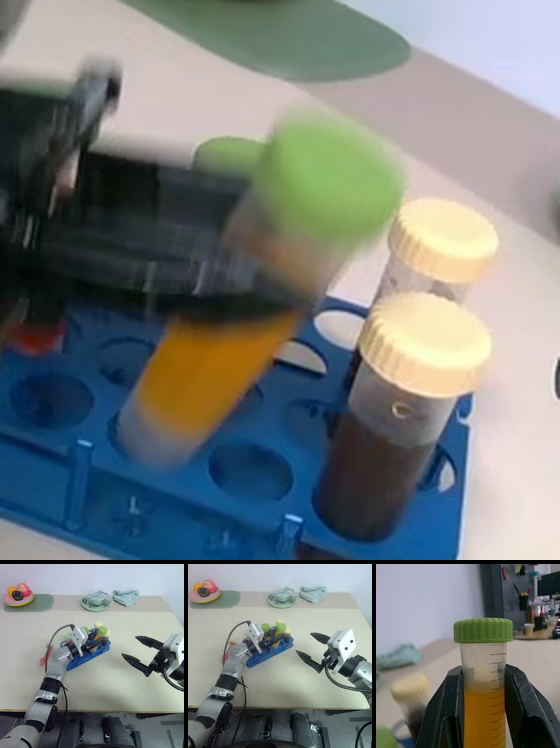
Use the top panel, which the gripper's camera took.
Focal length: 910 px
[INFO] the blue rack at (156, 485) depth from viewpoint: 273 mm
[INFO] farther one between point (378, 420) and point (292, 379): point (292, 379)
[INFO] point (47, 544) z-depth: 296 mm
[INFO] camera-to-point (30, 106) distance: 236 mm
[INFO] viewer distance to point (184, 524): 306 mm
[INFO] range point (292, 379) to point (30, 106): 143 mm
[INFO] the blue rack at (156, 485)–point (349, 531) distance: 60 mm
